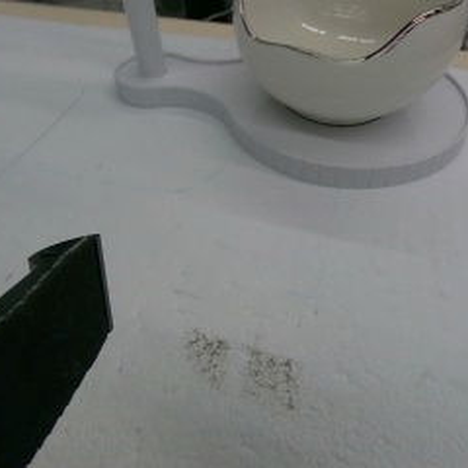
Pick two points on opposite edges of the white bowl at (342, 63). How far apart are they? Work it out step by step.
Actual span ≈ 10.9 cm
Edge pixels: (248, 62), (447, 62)
Span in pixels = 447 − 248 = 199 px
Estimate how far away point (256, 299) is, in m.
0.20
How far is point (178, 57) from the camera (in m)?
0.33
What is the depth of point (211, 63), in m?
0.33
